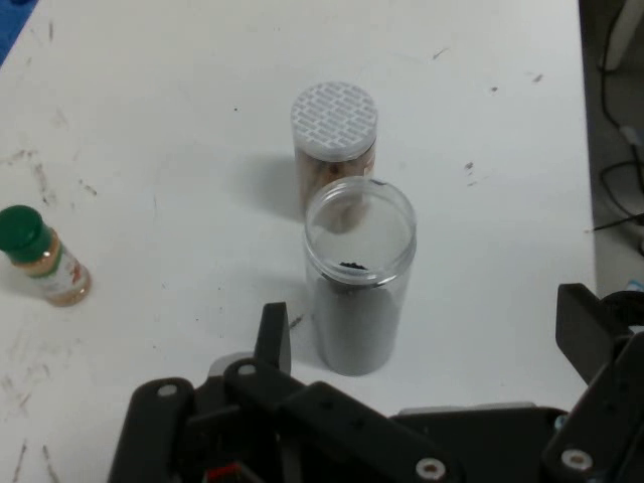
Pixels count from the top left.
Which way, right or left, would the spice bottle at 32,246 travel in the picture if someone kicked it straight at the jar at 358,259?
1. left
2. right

2

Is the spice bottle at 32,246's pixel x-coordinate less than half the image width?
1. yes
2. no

1

